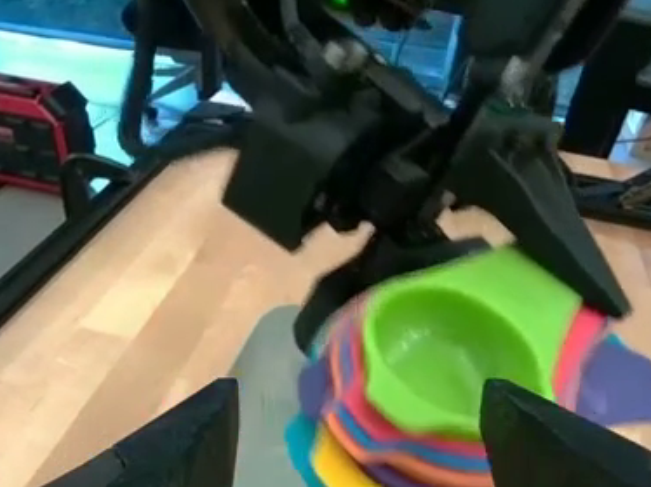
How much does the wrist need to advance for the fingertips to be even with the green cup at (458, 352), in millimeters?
64 millimeters.
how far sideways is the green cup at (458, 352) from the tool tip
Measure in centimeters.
Right: 3.7 centimeters.
